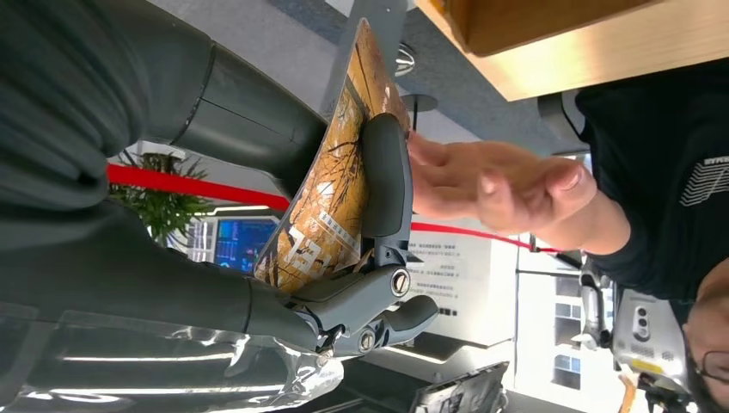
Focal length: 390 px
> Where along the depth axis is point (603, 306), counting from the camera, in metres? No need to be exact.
~1.82m
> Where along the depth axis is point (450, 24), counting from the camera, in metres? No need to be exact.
~0.23m
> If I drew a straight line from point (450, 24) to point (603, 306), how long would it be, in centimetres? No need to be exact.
~202cm
